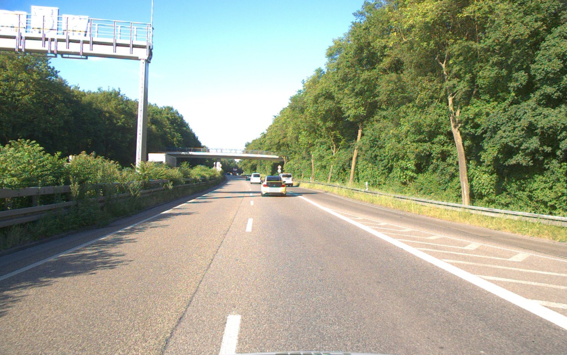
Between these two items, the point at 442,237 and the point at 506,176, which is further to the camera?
the point at 506,176

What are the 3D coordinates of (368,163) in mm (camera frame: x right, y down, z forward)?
(7277, -956, 43063)

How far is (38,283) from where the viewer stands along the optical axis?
22.1ft

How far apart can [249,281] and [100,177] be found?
37.4 feet

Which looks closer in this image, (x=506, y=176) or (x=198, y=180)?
(x=506, y=176)

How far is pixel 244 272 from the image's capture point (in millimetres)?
7536

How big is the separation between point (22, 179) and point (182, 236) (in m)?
4.06

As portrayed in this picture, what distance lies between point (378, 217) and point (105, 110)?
69.4 metres

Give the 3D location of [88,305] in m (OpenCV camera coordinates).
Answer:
(-2.33, 1.46, 5.58)

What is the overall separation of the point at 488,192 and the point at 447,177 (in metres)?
3.67

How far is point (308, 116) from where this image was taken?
204ft

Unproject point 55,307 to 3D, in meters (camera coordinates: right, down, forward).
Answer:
(-2.68, 1.46, 5.50)

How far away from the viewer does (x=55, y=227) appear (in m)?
11.2

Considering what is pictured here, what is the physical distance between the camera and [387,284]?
6711 mm

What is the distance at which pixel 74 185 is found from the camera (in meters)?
13.0

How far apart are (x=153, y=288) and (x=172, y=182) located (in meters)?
21.3

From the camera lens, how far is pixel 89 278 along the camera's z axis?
23.1 ft

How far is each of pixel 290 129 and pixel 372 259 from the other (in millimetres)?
68514

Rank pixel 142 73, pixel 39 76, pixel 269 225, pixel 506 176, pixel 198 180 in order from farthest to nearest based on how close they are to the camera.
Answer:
pixel 39 76 → pixel 198 180 → pixel 142 73 → pixel 506 176 → pixel 269 225

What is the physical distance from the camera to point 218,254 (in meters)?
9.20

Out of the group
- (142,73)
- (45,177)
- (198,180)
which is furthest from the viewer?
(198,180)

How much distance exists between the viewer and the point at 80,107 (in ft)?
239

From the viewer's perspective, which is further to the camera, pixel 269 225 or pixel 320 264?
pixel 269 225
